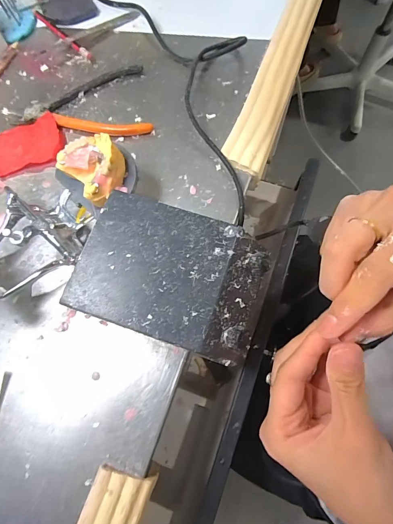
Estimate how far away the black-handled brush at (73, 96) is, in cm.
34.6
